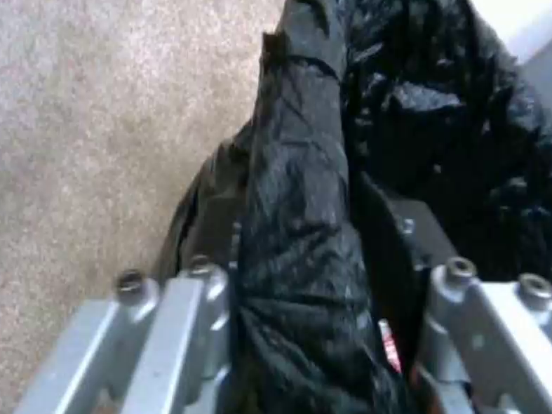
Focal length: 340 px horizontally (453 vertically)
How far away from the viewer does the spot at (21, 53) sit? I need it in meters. Approximately 0.326 meters.
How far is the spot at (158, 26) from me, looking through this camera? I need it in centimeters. Approximately 43.4 centimeters.
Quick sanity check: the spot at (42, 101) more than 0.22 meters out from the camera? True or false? True.
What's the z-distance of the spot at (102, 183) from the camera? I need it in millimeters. Approximately 327 millimeters.
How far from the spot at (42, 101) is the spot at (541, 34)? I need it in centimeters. Approximately 128.5 centimeters.
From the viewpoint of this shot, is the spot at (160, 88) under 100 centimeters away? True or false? True.
